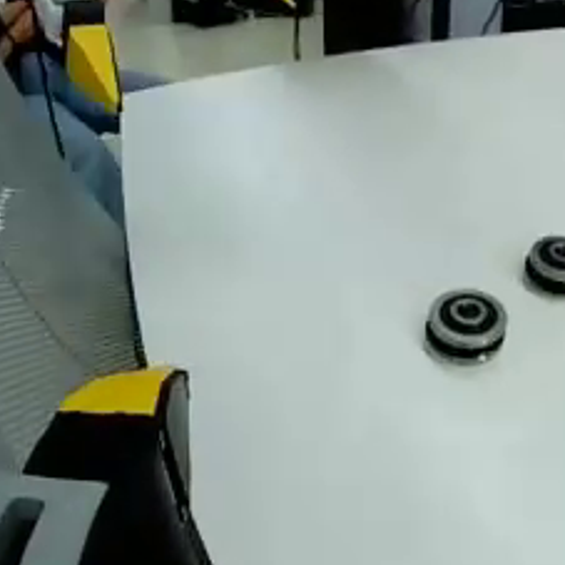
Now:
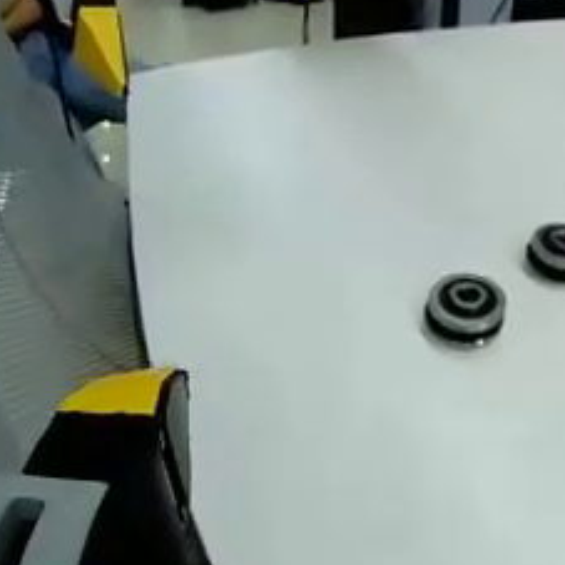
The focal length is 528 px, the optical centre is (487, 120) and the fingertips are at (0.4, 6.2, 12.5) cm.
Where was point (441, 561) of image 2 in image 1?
out of view
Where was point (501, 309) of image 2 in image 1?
[502, 324]
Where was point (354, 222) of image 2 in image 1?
[351, 238]
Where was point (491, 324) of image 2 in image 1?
[492, 339]
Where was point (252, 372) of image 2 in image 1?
[250, 388]
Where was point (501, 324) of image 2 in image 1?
[502, 339]
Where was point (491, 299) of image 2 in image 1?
[492, 315]
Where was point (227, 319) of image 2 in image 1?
[225, 333]
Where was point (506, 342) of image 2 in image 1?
[507, 357]
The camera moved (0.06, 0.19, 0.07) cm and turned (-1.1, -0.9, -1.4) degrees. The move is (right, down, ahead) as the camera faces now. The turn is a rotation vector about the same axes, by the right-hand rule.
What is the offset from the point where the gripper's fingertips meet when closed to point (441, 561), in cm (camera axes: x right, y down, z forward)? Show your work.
In image 1: out of view, so can't triangulate
Estimated depth ≈ 15.1 cm
Right of the camera ≈ -1.8 cm
Down from the camera ≈ 17.0 cm
Offset = (right, down, depth) − fingertips = (-1.8, 17.0, 15.1) − (0.4, 6.2, 12.5) = (-2.2, 10.8, 2.6) cm
If I closed now, would that point be between the fingertips? no
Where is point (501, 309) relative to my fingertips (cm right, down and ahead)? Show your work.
In image 1: (502, 324)
Lens distortion: small
With the camera's turn undone = (502, 324) rotated by (1.1, 0.9, 1.4) degrees = (505, 313)
Shift in x = 505 − 501 = 4 px, too small to triangulate
Estimated depth ≈ 26.5 cm
Right of the camera ≈ 0.7 cm
Down from the camera ≈ 9.9 cm
Offset = (right, down, depth) − fingertips = (0.7, 9.9, 26.5) − (0.4, 6.2, 12.5) = (0.3, 3.7, 14.0) cm
If I closed now, would that point be between the fingertips? no
